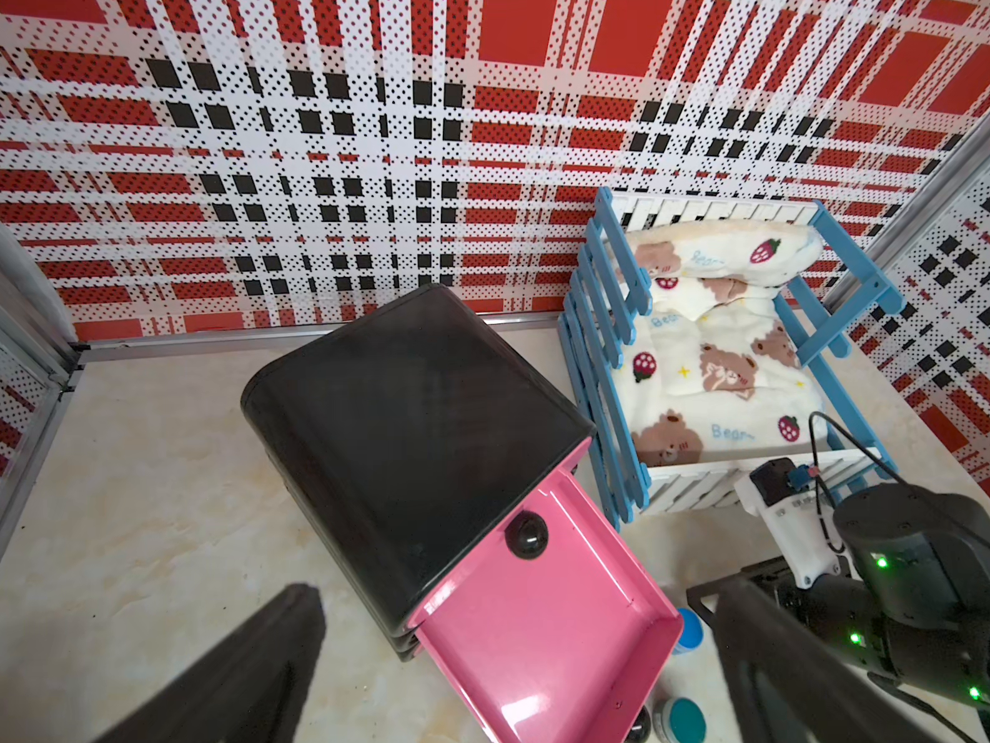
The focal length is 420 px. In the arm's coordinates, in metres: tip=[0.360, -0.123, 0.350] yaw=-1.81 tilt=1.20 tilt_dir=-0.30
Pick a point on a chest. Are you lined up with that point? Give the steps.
Chest: pixel (414, 415)
Where the gripper would land if it went straight down: (451, 724)
Error right in the image: about -0.048 m
Error up in the image: about 0.149 m
Image right, in the arm's axes = (cos(yaw), sin(yaw)) = (cos(-1.81), sin(-1.81)) = (-0.237, -0.972)
Image up, in the arm's axes = (-sin(yaw), cos(yaw)) = (0.972, -0.237)
Move = error right * image right + error up * image up = -0.048 * (-0.237, -0.972) + 0.149 * (0.972, -0.237) = (0.156, 0.011) m
Goal = tip + move = (0.360, -0.123) + (0.156, 0.011) = (0.516, -0.112) m
Distance to move = sqrt(0.156^2 + 0.011^2) = 0.156 m
Lined up (within 0.02 m)? 0.156 >= 0.02, so no
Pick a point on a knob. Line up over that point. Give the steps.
Knob: pixel (526, 533)
Where the gripper would land if it went straight down: (451, 724)
Error right in the image: about 0.036 m
Error up in the image: about 0.087 m
Image right, in the arm's axes = (cos(yaw), sin(yaw)) = (cos(-1.81), sin(-1.81)) = (-0.237, -0.972)
Image up, in the arm's axes = (-sin(yaw), cos(yaw)) = (0.972, -0.237)
Move = error right * image right + error up * image up = 0.036 * (-0.237, -0.972) + 0.087 * (0.972, -0.237) = (0.076, -0.056) m
Goal = tip + move = (0.360, -0.123) + (0.076, -0.056) = (0.436, -0.179) m
Distance to move = sqrt(0.076^2 + (-0.056)^2) = 0.094 m
Lined up to begin with (within 0.02 m)? 0.094 >= 0.02, so no
